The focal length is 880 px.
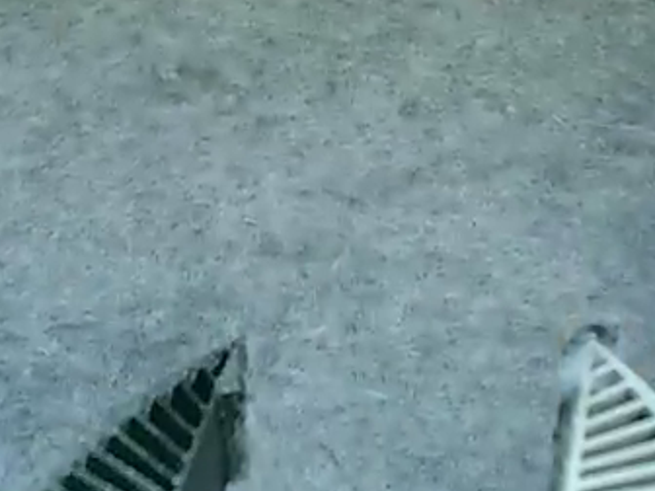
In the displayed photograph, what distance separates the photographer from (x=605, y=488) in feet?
0.32

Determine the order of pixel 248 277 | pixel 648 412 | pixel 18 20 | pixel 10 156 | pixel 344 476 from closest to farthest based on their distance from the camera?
1. pixel 648 412
2. pixel 344 476
3. pixel 248 277
4. pixel 10 156
5. pixel 18 20

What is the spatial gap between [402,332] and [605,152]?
0.274 feet

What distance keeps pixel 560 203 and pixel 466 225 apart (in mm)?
27

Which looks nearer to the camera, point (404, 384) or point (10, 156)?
point (404, 384)

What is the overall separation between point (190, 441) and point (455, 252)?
0.472 feet

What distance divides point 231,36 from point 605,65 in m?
0.12

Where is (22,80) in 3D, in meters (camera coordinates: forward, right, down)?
(0.279, -0.099, -0.053)

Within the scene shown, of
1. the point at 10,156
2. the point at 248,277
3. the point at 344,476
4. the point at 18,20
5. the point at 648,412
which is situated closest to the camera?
the point at 648,412

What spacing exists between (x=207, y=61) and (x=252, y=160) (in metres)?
0.04

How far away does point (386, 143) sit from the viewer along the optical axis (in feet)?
0.87

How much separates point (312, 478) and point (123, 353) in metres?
0.06

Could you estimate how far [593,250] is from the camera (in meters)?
0.24

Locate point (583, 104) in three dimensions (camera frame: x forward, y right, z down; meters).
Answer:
(0.270, 0.077, -0.043)

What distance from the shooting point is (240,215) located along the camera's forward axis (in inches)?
9.89

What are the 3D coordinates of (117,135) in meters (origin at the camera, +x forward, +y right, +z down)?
(0.267, -0.065, -0.034)

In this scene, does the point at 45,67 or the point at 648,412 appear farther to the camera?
the point at 45,67

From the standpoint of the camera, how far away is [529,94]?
272 mm

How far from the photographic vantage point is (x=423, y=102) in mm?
272

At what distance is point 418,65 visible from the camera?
0.28 meters

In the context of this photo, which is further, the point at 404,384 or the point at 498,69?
the point at 498,69

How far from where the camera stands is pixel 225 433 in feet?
0.40

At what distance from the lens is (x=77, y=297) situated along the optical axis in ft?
0.78
